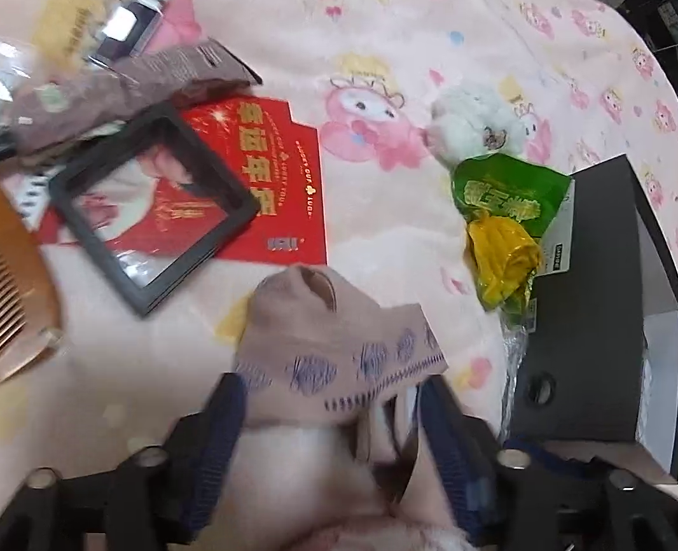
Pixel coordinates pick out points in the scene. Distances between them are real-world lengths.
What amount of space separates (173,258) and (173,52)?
0.348 ft

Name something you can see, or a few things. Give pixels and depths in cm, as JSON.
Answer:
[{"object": "beige patterned sock", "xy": [337, 351], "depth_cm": 15.3}, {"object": "small plush toy", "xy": [477, 116], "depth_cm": 25.1}, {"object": "red envelope", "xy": [261, 186], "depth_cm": 18.7}, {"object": "dark sachet", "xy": [140, 84], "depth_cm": 14.5}]

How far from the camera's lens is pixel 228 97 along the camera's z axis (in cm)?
19.0

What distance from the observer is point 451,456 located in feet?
0.28

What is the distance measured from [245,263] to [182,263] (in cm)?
3.3

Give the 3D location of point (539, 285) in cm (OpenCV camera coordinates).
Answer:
(15.7, 0.8, 27.9)

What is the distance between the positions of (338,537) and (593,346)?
0.641ft

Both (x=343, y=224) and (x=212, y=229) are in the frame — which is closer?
(x=212, y=229)

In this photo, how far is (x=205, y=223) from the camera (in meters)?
0.17

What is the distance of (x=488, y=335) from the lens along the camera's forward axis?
24.2 centimetres

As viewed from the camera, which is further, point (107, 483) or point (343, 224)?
point (343, 224)

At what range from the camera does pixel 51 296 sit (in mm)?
118

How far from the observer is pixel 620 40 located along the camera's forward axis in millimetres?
576

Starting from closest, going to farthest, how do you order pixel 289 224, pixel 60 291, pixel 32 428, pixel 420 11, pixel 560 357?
pixel 32 428 → pixel 60 291 → pixel 289 224 → pixel 560 357 → pixel 420 11

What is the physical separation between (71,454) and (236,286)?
0.10m

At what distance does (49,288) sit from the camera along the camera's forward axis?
0.386 feet

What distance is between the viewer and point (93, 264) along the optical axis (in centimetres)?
13.6

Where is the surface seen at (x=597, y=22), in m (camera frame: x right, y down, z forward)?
(0.554, -0.540, 0.564)
